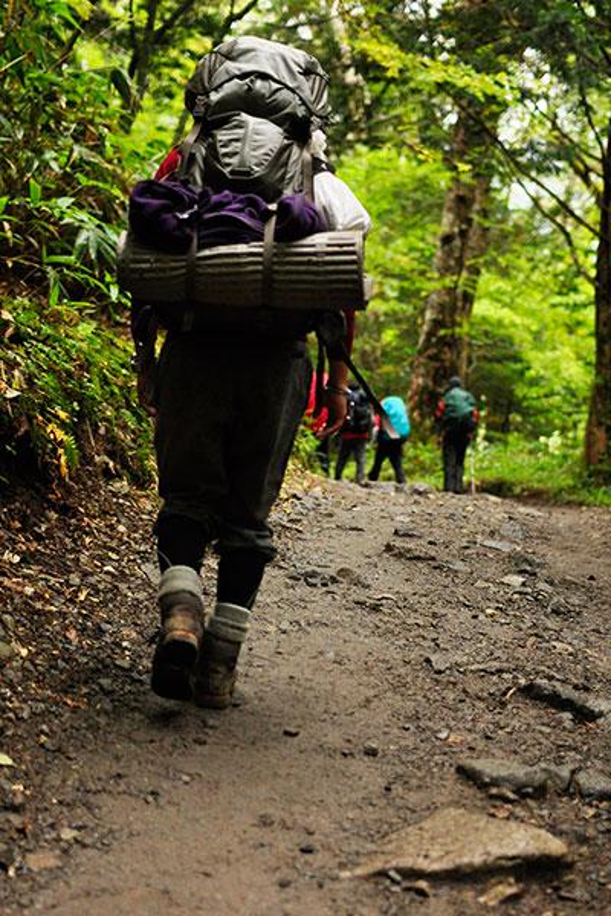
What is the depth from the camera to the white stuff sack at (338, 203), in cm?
298.0
